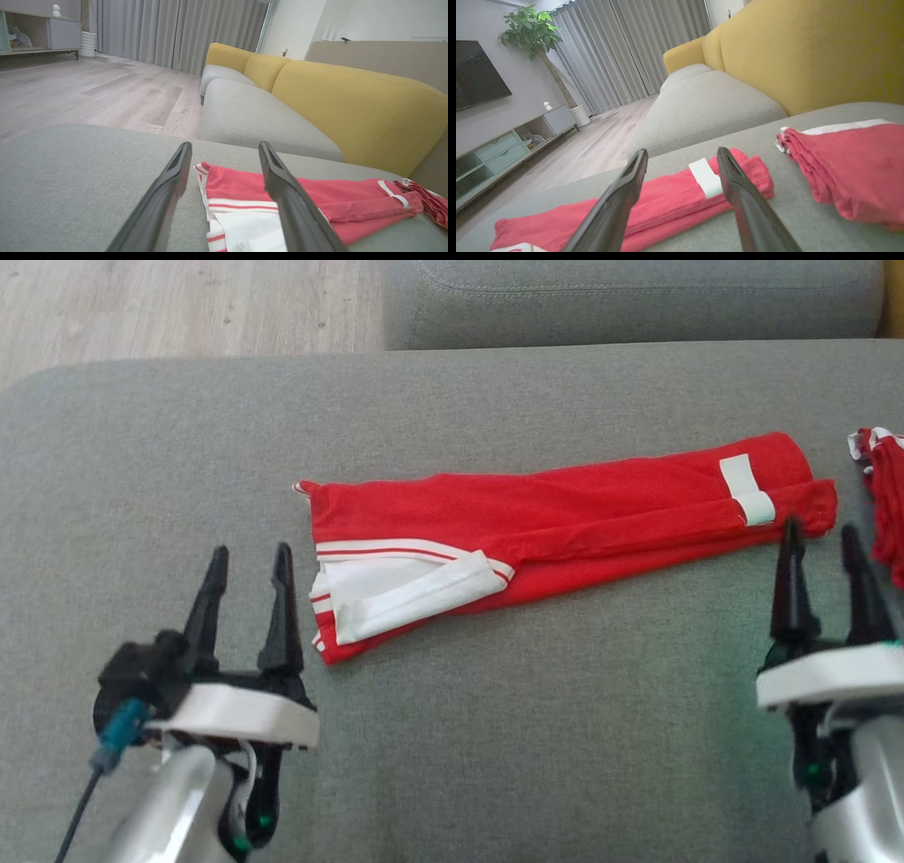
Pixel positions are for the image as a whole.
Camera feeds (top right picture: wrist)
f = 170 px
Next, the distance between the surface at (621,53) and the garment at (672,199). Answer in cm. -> 374.5 cm
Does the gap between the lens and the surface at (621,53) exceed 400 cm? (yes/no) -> no
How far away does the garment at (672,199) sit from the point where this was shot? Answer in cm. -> 20.6 cm
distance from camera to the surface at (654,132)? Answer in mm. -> 610 mm
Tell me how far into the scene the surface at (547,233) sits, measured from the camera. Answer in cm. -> 23.5 cm
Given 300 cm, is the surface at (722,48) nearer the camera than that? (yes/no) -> yes
